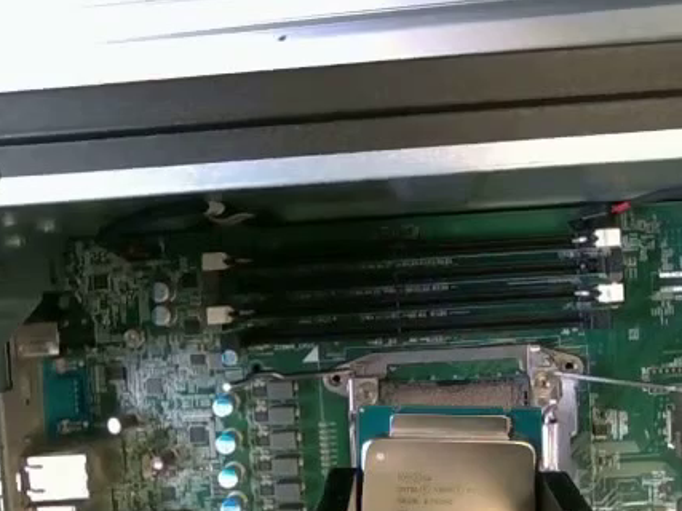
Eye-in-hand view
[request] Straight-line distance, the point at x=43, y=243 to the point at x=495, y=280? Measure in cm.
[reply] about 16.4 cm
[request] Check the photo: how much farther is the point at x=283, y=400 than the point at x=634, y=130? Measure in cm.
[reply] about 15.9 cm
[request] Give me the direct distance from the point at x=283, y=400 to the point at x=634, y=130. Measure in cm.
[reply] about 19.1 cm
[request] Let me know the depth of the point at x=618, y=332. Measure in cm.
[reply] about 24.1 cm
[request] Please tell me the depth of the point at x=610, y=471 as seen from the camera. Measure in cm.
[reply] about 23.8 cm
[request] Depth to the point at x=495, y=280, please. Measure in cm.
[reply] about 24.7 cm
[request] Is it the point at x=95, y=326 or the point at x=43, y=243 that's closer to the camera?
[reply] the point at x=43, y=243
